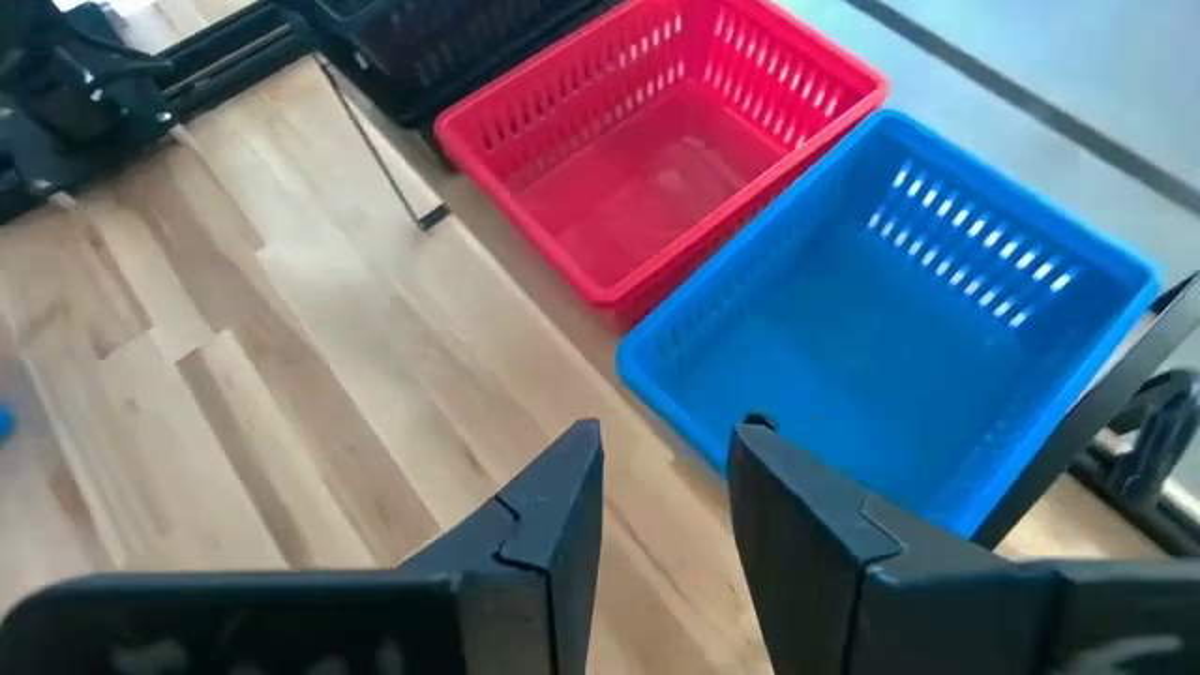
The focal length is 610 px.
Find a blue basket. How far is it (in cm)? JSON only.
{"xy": [900, 321], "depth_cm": 26.8}
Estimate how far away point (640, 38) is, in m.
0.291
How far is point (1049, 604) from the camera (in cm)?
3.9
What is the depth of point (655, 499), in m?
0.390
